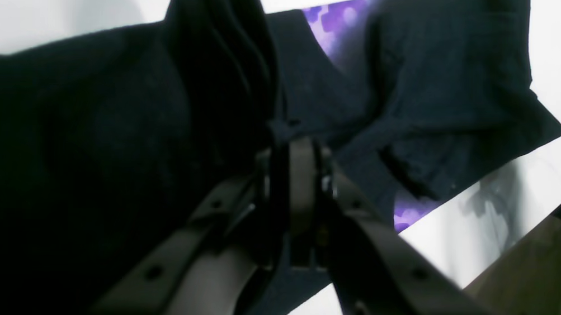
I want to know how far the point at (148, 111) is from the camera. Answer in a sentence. The camera is separated from the point at (148, 111) by 13.4 cm.
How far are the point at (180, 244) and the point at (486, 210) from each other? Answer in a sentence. From the point at (180, 244) to the point at (486, 210) it is 30.0 cm.
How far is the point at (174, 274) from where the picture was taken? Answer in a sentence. The point at (174, 274) appears at a camera distance of 6.2 cm.
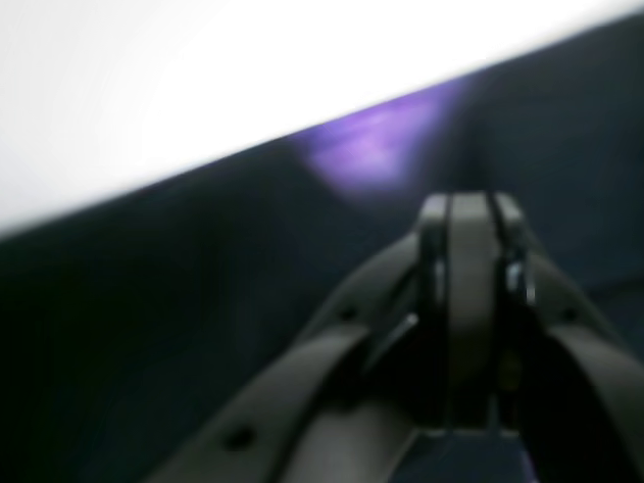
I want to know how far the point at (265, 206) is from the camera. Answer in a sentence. The camera is separated from the point at (265, 206) by 21.9 cm.
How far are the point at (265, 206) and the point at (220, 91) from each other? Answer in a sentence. From the point at (265, 206) to the point at (220, 91) it is 4.5 cm.
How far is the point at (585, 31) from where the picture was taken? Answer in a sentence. The point at (585, 31) appears at a camera distance of 27.4 cm.
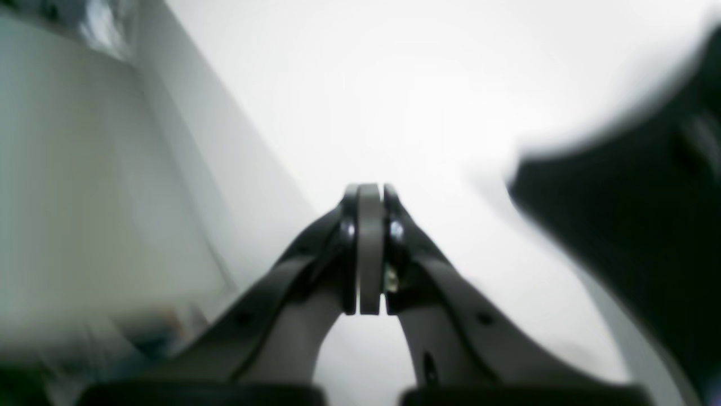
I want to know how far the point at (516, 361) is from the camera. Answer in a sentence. The camera is separated from the point at (516, 361) by 5.4 cm.
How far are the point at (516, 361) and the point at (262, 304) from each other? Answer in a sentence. From the point at (516, 361) to the point at (262, 304) it is 5.1 cm.
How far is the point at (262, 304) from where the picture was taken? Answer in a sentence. The point at (262, 304) appears at a camera distance of 6.6 cm.
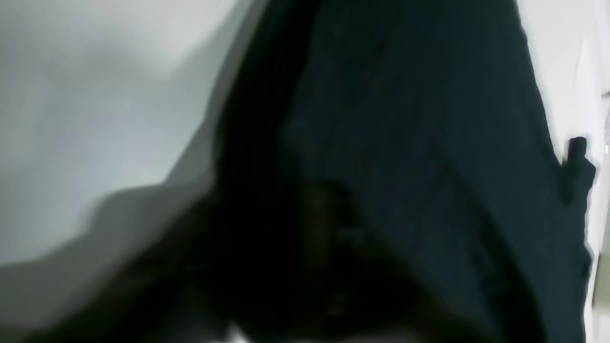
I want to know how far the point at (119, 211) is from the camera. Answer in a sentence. The camera is separated from the point at (119, 211) by 9.4 cm.
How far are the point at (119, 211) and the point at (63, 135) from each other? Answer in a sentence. From the point at (119, 211) to the point at (63, 135) it is 2.2 cm.
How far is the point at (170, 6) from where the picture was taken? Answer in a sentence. The point at (170, 6) appears at a camera distance of 10.5 cm.
